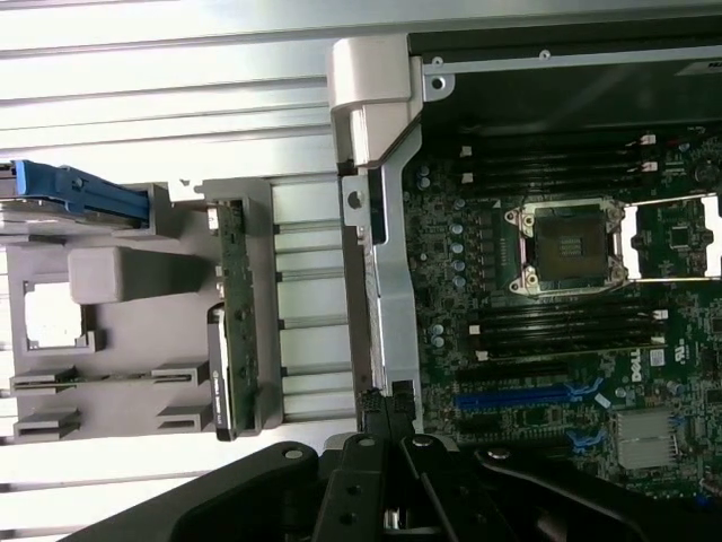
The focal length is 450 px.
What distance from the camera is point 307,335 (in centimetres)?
37.2

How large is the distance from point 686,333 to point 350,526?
0.392 m

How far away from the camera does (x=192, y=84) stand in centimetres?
36.6

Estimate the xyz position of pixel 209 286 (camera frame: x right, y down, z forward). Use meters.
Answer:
(-0.124, 0.008, 0.366)

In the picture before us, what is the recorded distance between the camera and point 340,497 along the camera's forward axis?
0.082 metres

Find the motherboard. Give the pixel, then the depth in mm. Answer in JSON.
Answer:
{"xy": [563, 339], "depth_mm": 353}

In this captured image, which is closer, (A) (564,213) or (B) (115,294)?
(B) (115,294)

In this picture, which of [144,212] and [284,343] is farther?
[284,343]

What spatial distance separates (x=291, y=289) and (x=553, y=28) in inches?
10.09

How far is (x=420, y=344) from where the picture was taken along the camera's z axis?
0.355 meters

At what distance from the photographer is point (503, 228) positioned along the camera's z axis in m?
0.353

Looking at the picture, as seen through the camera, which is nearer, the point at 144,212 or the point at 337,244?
the point at 144,212

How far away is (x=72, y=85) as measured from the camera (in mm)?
366

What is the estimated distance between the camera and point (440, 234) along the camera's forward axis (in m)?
0.352

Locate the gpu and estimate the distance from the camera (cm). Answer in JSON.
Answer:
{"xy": [228, 326], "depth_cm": 28.9}

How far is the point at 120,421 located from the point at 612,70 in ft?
1.377

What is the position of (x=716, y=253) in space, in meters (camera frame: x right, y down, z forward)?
(0.251, -0.016, 0.308)

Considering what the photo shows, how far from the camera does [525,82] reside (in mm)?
225

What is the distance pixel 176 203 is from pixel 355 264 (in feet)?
0.479
